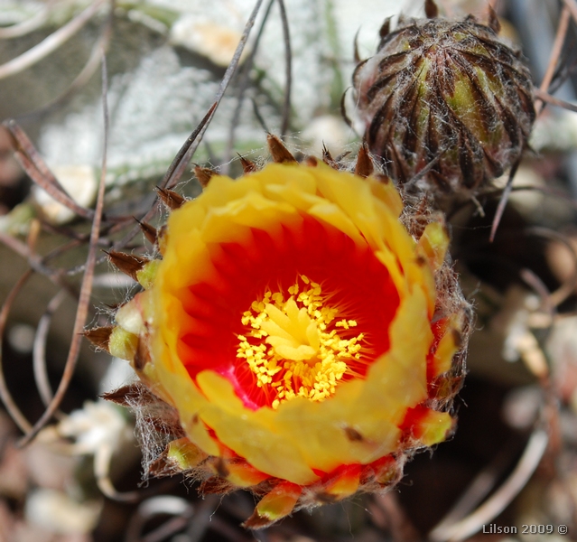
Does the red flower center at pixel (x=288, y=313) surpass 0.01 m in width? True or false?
true
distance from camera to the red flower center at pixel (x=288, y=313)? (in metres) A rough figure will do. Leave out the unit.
0.13
